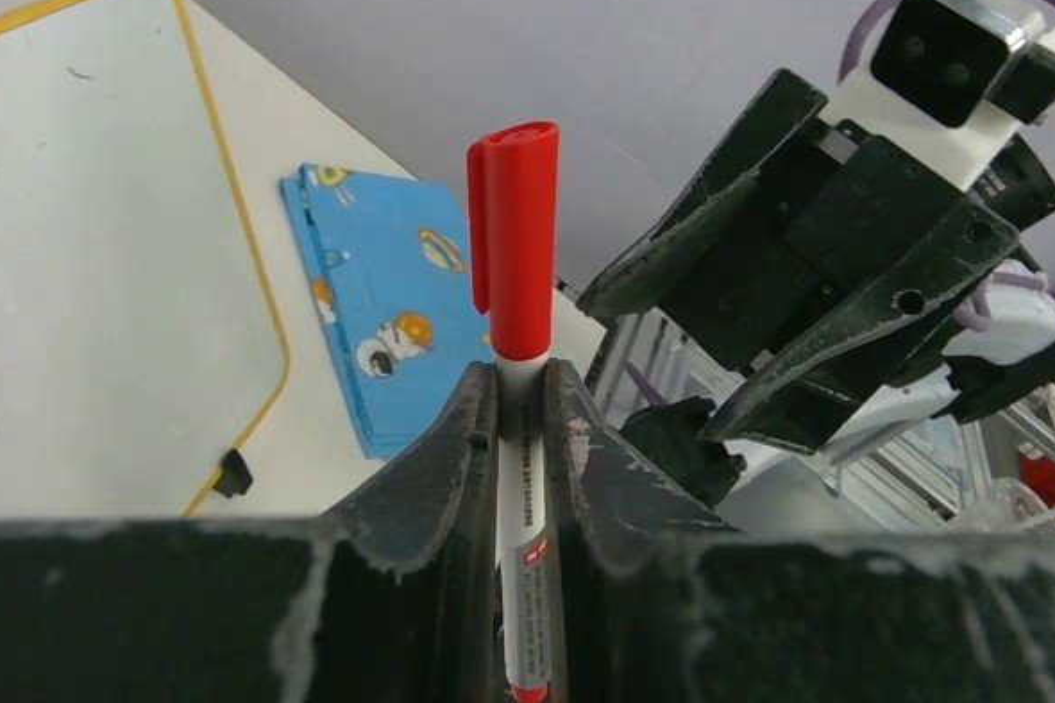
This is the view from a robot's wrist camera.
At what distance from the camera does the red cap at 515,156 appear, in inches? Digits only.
4.6
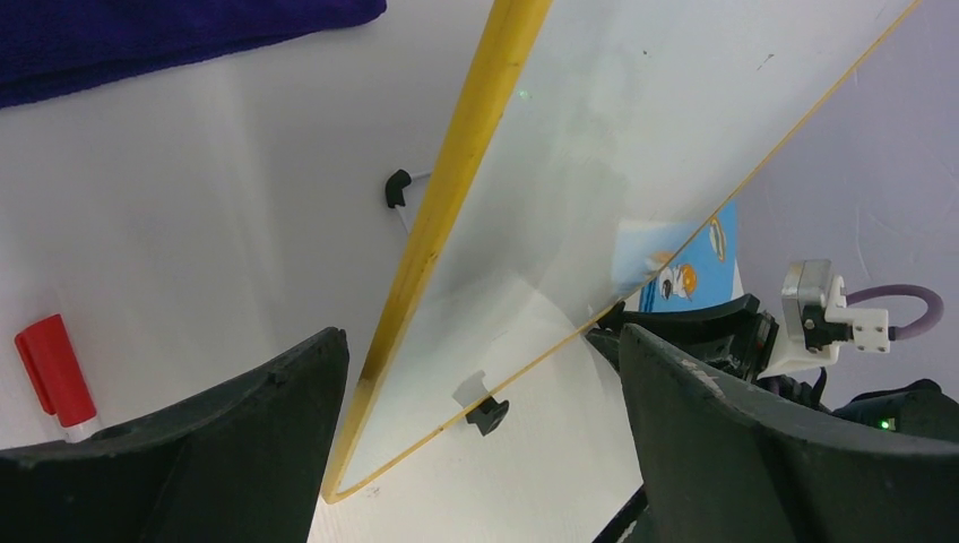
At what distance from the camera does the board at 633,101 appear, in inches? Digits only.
4.6
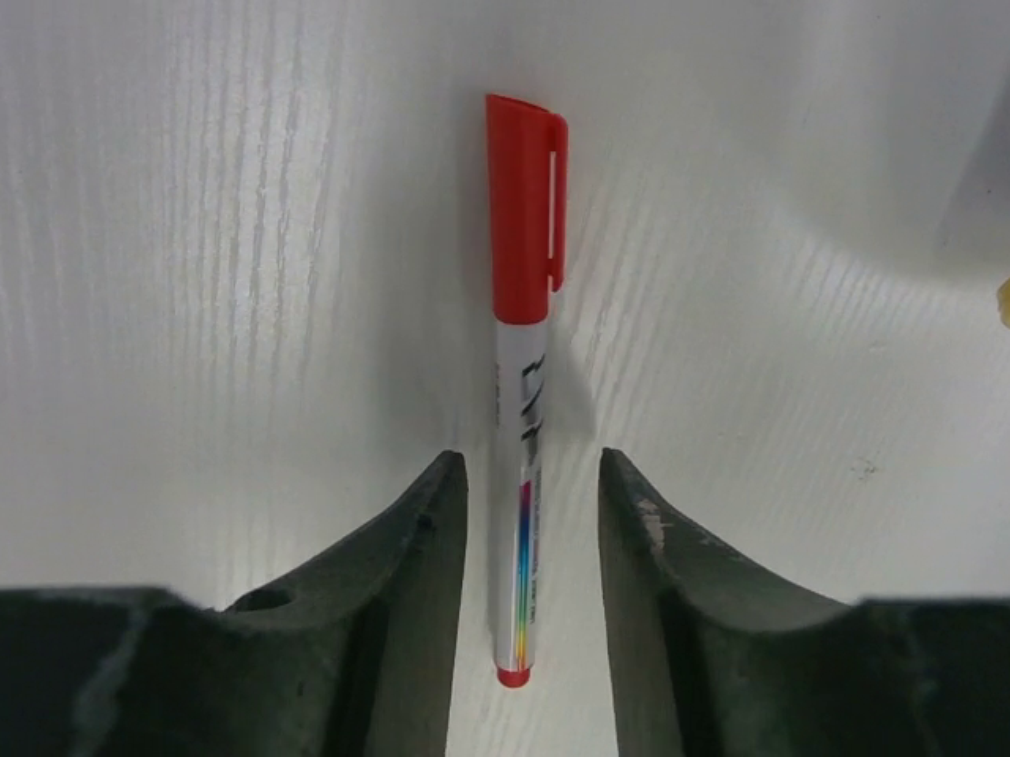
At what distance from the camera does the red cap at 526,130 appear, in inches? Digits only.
4.8
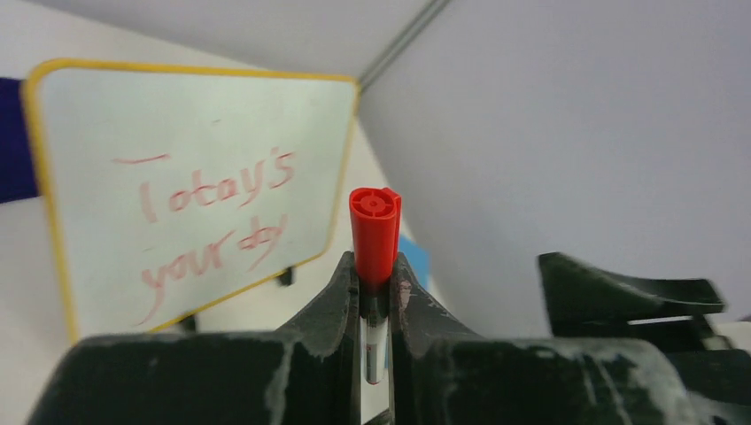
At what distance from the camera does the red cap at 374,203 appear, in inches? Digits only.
3.7
